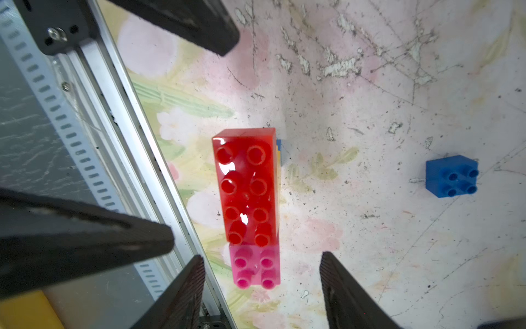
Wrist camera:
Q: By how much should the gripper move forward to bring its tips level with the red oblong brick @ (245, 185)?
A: Roughly 2.0 cm
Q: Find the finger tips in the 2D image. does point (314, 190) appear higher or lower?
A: Higher
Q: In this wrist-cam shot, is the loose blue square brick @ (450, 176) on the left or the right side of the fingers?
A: Right
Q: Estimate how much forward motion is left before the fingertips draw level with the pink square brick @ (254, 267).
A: Roughly 1.3 cm
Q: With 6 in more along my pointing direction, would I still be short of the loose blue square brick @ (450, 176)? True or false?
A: False
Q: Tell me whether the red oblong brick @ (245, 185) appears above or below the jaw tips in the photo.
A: Above
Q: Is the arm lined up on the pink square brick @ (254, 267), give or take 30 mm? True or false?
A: True
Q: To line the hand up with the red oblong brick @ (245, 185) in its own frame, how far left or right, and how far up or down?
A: 0.9 cm left, then 3.3 cm up
